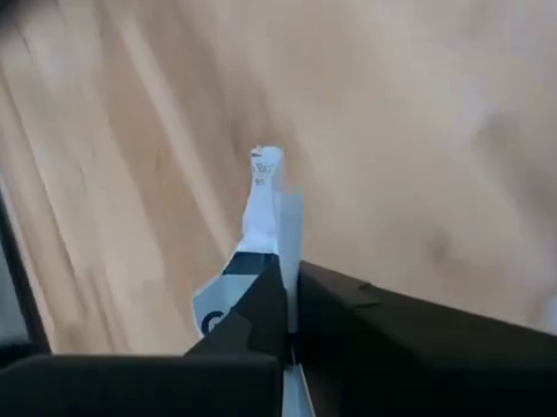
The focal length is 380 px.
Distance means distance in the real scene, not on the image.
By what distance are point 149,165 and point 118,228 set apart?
5.8cm

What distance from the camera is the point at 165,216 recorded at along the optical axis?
11.29 inches

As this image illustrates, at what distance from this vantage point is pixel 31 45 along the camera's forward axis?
0.35 metres

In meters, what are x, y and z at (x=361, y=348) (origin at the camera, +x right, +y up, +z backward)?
(0.013, -0.022, -0.060)

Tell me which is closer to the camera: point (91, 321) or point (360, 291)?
point (360, 291)

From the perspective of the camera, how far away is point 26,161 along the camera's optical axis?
1.104ft

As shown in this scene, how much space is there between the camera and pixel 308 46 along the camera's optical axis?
266 mm

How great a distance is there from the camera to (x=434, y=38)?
24.2cm

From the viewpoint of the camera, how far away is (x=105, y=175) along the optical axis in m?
0.31

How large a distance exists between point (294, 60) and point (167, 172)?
0.13m

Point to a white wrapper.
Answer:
(265, 203)

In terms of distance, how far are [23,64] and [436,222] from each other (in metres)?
0.39

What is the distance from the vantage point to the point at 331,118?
0.842 feet

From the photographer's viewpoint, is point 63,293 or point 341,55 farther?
point 63,293

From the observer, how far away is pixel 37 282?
319 millimetres

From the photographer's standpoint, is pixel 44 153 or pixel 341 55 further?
pixel 44 153

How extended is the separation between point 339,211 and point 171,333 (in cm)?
15.4

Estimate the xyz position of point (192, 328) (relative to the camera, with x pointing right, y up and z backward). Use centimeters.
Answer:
(-6.4, -8.9, -27.2)
